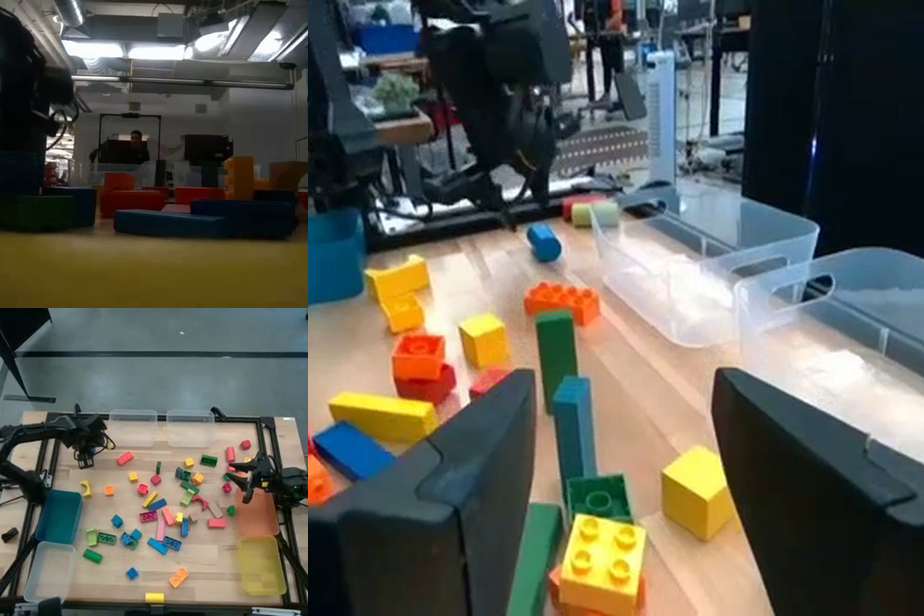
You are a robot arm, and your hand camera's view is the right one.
Q: Along the approach vector, what's the offset from the TCP to the yellow studded brick at (601,556)? A rough figure will do.
A: around 9 cm
Q: which way to nudge the arm for the yellow cube at (697,488), left or right
A: right
Q: How far is the yellow cube at (697,488) from me, looking through this camera? A rough figure will do.
A: around 28 cm
